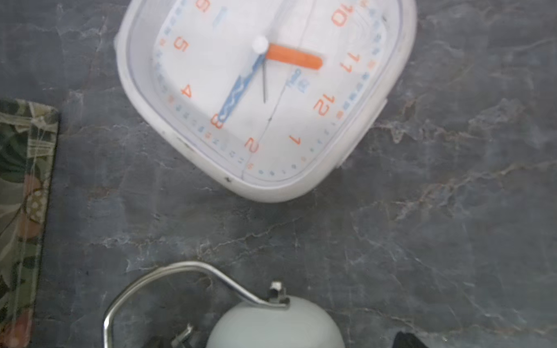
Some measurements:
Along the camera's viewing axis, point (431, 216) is 0.12 m out.
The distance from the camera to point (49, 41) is 0.17 m.
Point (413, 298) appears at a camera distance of 0.12 m.
